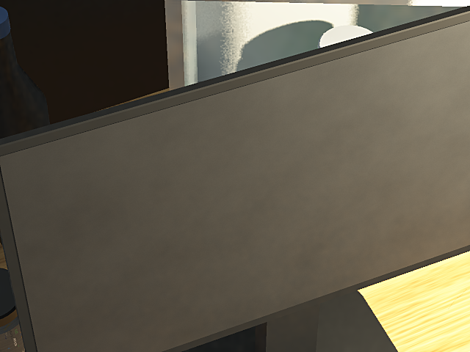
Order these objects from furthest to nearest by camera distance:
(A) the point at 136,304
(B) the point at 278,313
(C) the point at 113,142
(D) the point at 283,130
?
(B) the point at 278,313
(A) the point at 136,304
(D) the point at 283,130
(C) the point at 113,142

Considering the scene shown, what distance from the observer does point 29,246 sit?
0.908m

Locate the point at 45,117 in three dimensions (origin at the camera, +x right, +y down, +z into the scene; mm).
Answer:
(-190, -58, 1206)

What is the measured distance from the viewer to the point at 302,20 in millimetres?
1411

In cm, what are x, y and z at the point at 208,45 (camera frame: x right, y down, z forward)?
(-3.1, -15.6, 144.4)

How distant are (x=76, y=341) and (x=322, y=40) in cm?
49.4

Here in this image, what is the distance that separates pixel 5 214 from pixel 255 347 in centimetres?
39.4

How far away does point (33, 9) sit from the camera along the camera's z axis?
145.5 centimetres

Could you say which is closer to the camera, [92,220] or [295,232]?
[92,220]

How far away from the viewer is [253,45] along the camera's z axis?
4.728ft

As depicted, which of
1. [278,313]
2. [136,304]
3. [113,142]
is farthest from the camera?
[278,313]

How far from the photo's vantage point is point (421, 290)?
4.207 ft

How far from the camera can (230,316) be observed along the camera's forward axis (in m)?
1.078

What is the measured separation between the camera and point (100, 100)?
5.270 feet

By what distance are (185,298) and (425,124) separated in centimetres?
25.1

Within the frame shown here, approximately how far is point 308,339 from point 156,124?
383mm

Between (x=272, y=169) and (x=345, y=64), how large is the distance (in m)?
0.108

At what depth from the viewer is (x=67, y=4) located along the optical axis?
1.473 meters

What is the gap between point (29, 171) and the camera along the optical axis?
2.800 ft

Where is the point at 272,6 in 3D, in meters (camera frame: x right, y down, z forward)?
(0.043, -0.196, 1.398)

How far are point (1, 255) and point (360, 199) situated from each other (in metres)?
0.462

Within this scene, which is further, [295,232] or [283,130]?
[295,232]
